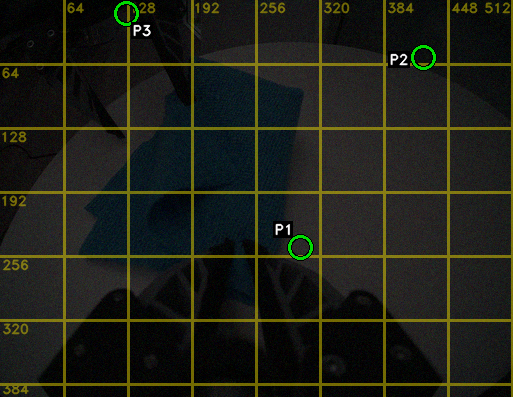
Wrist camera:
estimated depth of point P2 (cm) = 70
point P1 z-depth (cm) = 13
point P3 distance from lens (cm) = 352
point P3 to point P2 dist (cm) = 511
